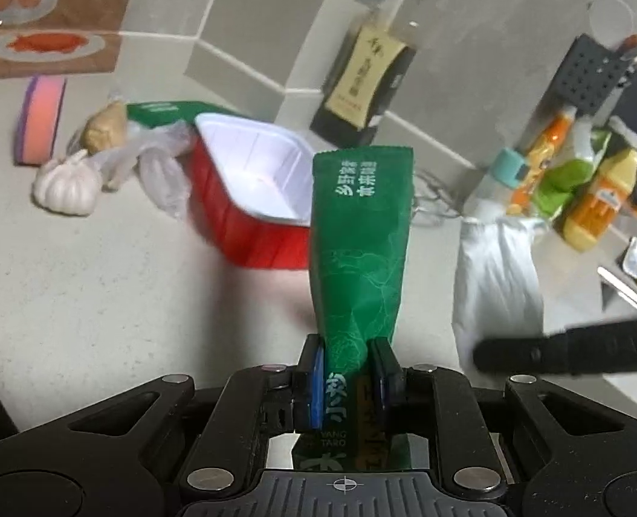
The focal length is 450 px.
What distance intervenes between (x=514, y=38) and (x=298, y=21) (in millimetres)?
322

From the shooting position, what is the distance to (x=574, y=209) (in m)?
0.75

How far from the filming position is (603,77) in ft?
1.70

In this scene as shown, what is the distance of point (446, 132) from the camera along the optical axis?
0.66 meters

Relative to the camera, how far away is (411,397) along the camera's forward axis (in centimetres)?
10.1

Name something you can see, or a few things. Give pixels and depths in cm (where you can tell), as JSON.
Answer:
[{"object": "clear plastic bag", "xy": [158, 165]}, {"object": "green snack wrapper", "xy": [363, 238], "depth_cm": 13.7}, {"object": "pink sponge", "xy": [40, 120], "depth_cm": 28.8}, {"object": "garlic bulb", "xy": [67, 186], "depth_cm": 27.8}]

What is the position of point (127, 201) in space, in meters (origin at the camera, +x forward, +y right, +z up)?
(0.341, -0.155, 0.045)

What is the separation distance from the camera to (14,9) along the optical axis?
360 mm

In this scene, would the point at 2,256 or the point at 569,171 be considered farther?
the point at 569,171

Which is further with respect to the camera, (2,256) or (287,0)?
(287,0)

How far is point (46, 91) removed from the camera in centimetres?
29.1

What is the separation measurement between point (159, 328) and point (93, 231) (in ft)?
0.32

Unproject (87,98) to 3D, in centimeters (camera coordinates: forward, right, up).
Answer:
(44.3, -26.5, 17.8)

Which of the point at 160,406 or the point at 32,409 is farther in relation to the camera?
the point at 32,409

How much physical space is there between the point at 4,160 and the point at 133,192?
0.398ft

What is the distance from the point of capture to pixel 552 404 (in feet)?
0.27

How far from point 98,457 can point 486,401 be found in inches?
3.10

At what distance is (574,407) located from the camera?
3.03 inches
